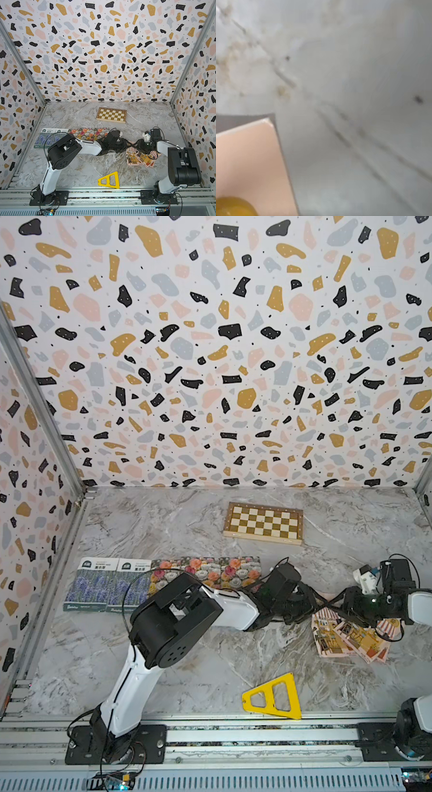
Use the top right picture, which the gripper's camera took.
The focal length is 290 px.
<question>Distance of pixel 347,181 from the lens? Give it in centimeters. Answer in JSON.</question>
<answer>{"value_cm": 8.1}</answer>
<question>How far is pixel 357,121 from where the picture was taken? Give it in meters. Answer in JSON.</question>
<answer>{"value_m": 0.079}</answer>
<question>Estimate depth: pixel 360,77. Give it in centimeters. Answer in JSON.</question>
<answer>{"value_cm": 7.7}</answer>
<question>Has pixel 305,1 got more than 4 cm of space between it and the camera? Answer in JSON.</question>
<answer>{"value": true}</answer>
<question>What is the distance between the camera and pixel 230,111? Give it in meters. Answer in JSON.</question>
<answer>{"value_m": 0.093}</answer>
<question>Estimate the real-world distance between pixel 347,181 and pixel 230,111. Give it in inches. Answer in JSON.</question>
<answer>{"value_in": 1.6}</answer>
